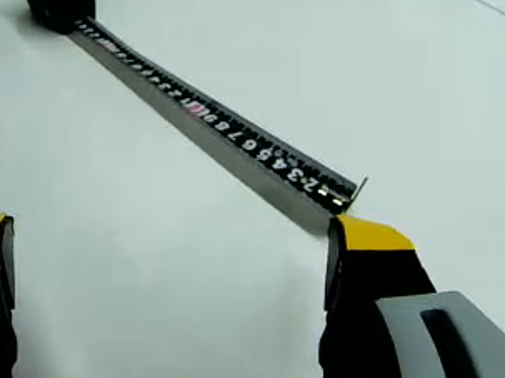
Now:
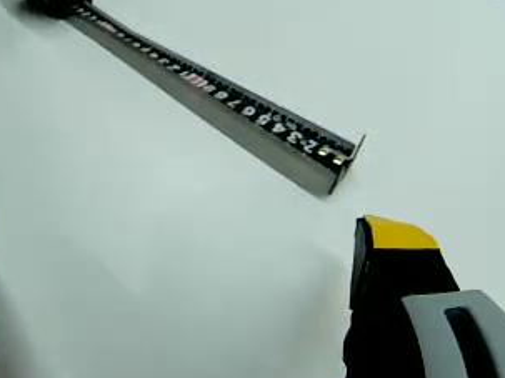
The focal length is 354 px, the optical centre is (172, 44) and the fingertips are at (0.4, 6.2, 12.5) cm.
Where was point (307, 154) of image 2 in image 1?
[307, 193]
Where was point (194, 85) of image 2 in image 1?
[195, 114]
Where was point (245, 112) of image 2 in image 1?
[246, 146]
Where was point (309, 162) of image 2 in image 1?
[308, 202]
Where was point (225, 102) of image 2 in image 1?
[226, 134]
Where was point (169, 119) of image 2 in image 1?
[167, 144]
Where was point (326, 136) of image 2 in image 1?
[328, 175]
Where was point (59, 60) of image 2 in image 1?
[59, 77]
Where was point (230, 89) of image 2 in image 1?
[232, 119]
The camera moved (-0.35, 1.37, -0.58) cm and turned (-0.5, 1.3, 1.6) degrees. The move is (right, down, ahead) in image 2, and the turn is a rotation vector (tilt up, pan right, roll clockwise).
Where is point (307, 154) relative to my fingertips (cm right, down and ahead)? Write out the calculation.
Match in image 1: (307, 193)
Lens distortion: too large to triangulate
Depth by eye ≈ 15.3 cm
Right of the camera ≈ 6.4 cm
Down from the camera ≈ 5.2 cm
Offset = (right, down, depth) − fingertips = (6.4, 5.2, 15.3) − (0.4, 6.2, 12.5) = (6.0, -1.0, 2.8) cm
Between the fingers? no
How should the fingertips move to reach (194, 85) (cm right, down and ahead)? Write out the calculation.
Match in image 1: (195, 114)
Lens distortion: small
With the camera's turn undone = (195, 114) rotated by (0.5, -1.3, -1.6) degrees = (189, 110)
Shift in y = 110 − 85 = 25 px
Pixels from centre = 110 − 44 = 66 px
Depth = (focal length × move down − pixels from centre × move ahead) / shift = (354 × 1.37 − 66 × (-0.58)) / 25 = (484.98 − (-38.28)) / 25 = 523.26 / 25 = 20.9 cm
Right of the camera = (x − centre x) × depth / focal length = (194 − 172) × 20.9 / 354 = 1.3 cm
Down from the camera = (y − centre y) × depth / focal length = (85 − 44) × 20.9 / 354 = 2.4 cm
Offset = (right, down, depth) − fingertips = (1.3, 2.4, 20.9) − (0.4, 6.2, 12.5) = (0.9, -3.8, 8.4) cm
Between the fingers? no
